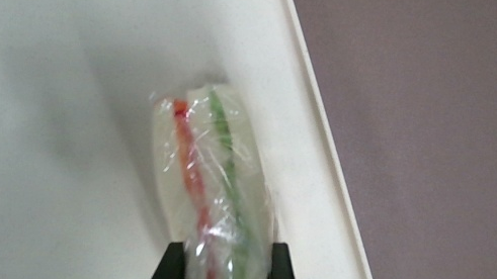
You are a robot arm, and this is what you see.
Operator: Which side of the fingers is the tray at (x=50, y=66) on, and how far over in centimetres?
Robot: left 10.9 cm
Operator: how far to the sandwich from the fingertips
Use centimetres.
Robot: 2.6 cm
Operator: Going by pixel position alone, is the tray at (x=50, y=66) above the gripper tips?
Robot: yes
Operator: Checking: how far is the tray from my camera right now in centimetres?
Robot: 22.3 cm
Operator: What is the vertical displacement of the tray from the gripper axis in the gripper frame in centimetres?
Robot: up 7.9 cm
